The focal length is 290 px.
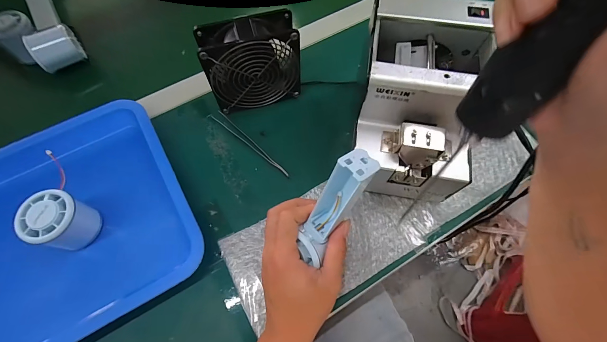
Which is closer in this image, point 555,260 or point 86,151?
point 555,260

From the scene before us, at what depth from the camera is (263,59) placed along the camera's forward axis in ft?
1.173

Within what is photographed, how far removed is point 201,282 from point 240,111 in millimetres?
235

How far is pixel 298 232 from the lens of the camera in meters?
0.288

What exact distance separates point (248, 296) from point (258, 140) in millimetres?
201

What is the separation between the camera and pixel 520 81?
0.149m

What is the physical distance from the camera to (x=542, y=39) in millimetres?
138

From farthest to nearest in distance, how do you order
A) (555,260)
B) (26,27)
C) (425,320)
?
(425,320) > (26,27) > (555,260)

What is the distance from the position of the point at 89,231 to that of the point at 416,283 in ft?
3.259

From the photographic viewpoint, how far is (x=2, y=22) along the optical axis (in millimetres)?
430

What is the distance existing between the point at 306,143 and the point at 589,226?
0.298 meters

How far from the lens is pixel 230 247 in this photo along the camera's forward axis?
1.154 feet

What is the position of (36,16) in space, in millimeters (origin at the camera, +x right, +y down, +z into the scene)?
(-420, -243, 459)

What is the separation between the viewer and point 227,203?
0.369 meters

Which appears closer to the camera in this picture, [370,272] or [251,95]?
[370,272]

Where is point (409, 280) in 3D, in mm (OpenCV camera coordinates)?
(370, 384, 1035)

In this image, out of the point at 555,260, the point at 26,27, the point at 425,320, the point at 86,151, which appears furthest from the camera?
the point at 425,320

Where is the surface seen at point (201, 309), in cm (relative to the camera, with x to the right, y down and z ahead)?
(-11.7, 15.7, 33.3)

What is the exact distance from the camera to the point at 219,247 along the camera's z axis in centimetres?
35.3

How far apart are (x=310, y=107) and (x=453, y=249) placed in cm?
88.1

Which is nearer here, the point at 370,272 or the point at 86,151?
the point at 370,272

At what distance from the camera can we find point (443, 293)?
1.014 meters
